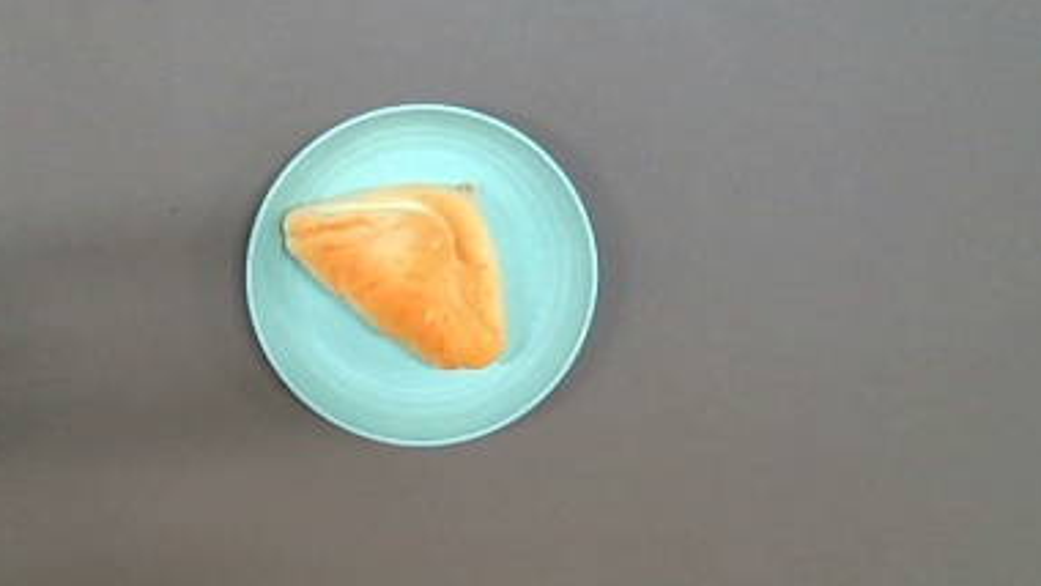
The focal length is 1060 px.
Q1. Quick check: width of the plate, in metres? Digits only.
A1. 0.200

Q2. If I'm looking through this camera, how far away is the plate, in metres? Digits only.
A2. 0.623

